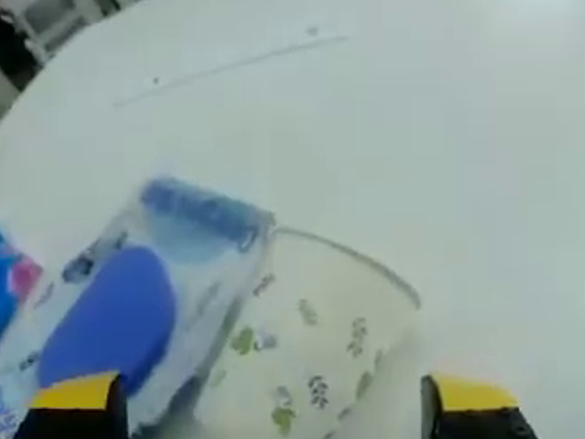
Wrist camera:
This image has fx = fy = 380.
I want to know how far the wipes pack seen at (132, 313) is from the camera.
~7.4 in
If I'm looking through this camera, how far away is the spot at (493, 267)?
~6.7 in
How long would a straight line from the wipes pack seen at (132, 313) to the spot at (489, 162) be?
~8.9 in
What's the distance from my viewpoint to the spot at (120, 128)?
~14.8 in
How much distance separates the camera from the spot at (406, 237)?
~7.8 in
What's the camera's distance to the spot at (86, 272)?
~8.7 in
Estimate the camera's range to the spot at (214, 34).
~18.2 in
